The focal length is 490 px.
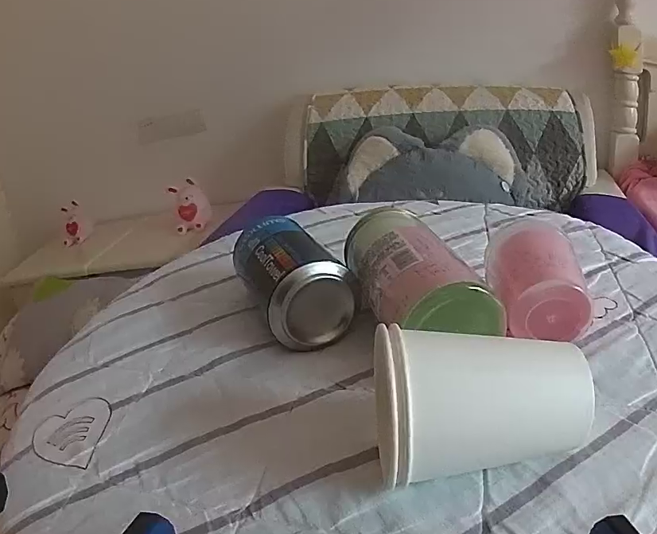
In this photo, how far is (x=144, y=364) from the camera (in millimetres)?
334

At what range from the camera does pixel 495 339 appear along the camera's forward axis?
20.4 centimetres

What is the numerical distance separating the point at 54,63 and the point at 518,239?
1.809m

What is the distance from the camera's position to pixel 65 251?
5.039 ft

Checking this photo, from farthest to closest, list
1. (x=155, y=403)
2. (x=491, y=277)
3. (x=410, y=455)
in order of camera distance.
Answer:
(x=491, y=277) > (x=155, y=403) > (x=410, y=455)

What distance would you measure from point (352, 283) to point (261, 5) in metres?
1.243

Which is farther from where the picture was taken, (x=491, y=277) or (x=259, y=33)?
(x=259, y=33)

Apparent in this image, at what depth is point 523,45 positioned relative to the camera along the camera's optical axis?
3.679 feet

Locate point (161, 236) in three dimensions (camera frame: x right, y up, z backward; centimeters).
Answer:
(-49.5, 10.6, -140.6)

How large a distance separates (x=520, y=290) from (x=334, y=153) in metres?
0.952

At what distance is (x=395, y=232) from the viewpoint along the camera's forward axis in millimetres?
320

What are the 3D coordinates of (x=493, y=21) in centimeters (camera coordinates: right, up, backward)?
(39.7, 66.3, -112.0)

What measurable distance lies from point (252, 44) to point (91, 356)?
120.4 cm

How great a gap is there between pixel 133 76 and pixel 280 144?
574 mm

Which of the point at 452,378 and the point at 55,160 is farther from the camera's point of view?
the point at 55,160

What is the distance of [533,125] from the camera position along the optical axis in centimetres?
104.3

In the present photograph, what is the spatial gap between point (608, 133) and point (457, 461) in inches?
49.05

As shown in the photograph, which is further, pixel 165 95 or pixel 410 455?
pixel 165 95

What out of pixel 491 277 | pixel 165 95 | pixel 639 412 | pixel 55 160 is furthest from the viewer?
pixel 55 160

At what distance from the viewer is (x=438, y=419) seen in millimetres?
175

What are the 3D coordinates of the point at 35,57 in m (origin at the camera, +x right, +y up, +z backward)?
(-1.096, 0.852, -1.495)

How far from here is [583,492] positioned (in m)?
0.179

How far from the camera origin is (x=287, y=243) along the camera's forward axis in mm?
337
